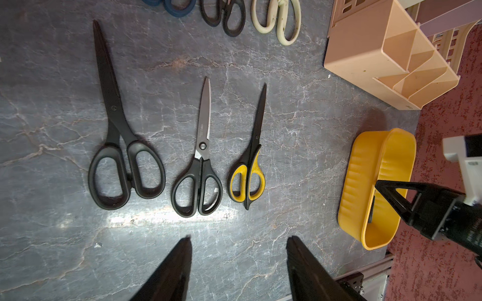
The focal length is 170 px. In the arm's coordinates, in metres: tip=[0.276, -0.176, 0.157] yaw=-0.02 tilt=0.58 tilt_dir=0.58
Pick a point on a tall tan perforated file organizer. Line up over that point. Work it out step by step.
Tall tan perforated file organizer: at (380, 52)
Spot straight below the gripper: (187, 176)
Error right in the image ≈ 0.243 m
Error up in the image ≈ 0.148 m
Image right, in the arm's axes = (cos(yaw), sin(yaw)) = (cos(-0.02), sin(-0.02)) = (1.000, -0.020)
Image up, in the arm's axes = (-sin(yaw), cos(yaw)) = (0.020, 1.000)
Move = error right × image right + error up × image up = 0.243 × (1.000, -0.020) + 0.148 × (0.020, 1.000) = (0.246, 0.143) m
New position = tip + move = (0.276, -0.176) + (0.246, 0.143) = (0.522, -0.033) m
Distance to move = √(0.246² + 0.143²) = 0.285 m
Lined up to begin with (within 0.02 m)? 0.285 ≥ 0.02, so no
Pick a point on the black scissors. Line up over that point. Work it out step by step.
Black scissors: at (246, 166)
Spot straight below the gripper: (187, 176)
Error right in the image ≈ 0.085 m
Error up in the image ≈ 0.002 m
Image right, in the arm's axes = (cos(yaw), sin(yaw)) = (cos(-0.02), sin(-0.02)) = (1.000, -0.020)
Image up, in the arm's axes = (-sin(yaw), cos(yaw)) = (0.020, 1.000)
Move = error right × image right + error up × image up = 0.085 × (1.000, -0.020) + 0.002 × (0.020, 1.000) = (0.085, 0.000) m
New position = tip + move = (0.276, -0.176) + (0.085, 0.000) = (0.361, -0.176) m
Distance to move = √(0.085² + 0.000²) = 0.085 m
Lined up to begin with (within 0.02 m)? 0.085 ≥ 0.02, so no
